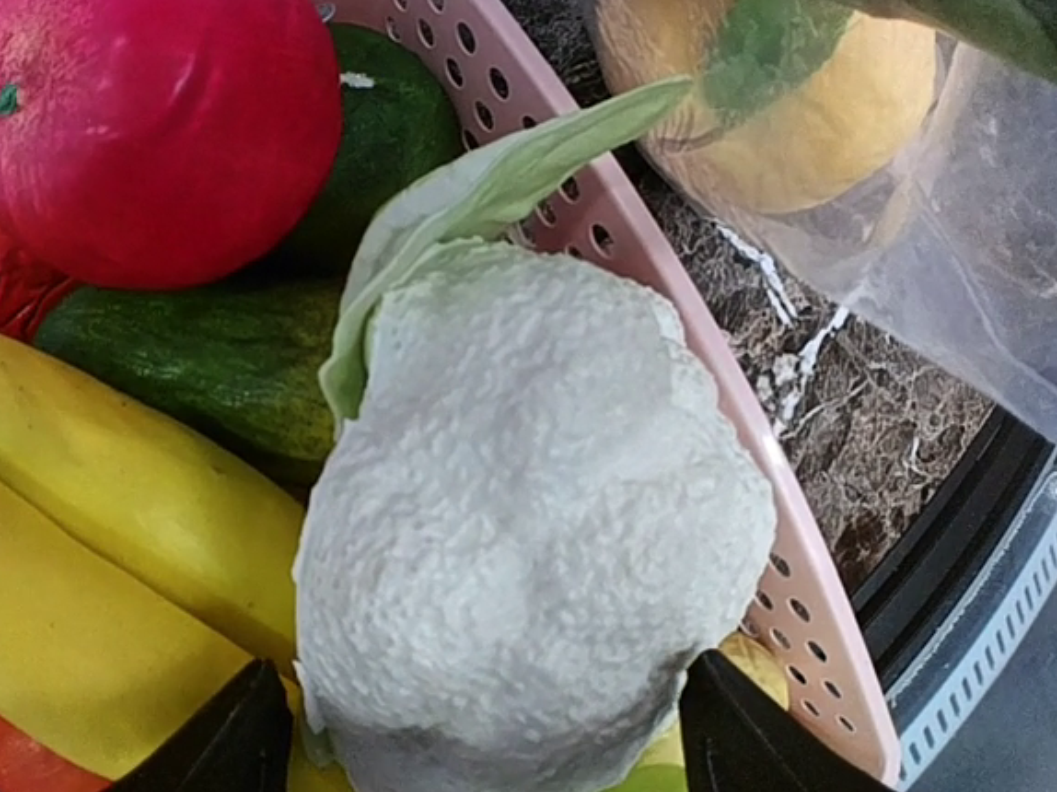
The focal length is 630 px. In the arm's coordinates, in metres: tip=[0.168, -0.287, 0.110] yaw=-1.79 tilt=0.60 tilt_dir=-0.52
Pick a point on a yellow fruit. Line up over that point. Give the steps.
Yellow fruit: pixel (166, 505)
Going straight down, the gripper lands at: (487, 691)
Error right in the picture: about -0.054 m
Error up in the picture: about 0.030 m
Picture right, in the arm's axes = (cos(yaw), sin(yaw)) = (cos(-1.79), sin(-1.79)) = (-0.217, -0.976)
Picture up, in the arm's axes = (-sin(yaw), cos(yaw)) = (0.976, -0.217)
Move = error right * picture right + error up * picture up = -0.054 * (-0.217, -0.976) + 0.030 * (0.976, -0.217) = (0.041, 0.046) m
Target = tip + move = (0.168, -0.287) + (0.041, 0.046) = (0.209, -0.241) m
Distance to move = sqrt(0.041^2 + 0.046^2) = 0.062 m
Lined up already (within 0.02 m)? 0.062 >= 0.02, so no
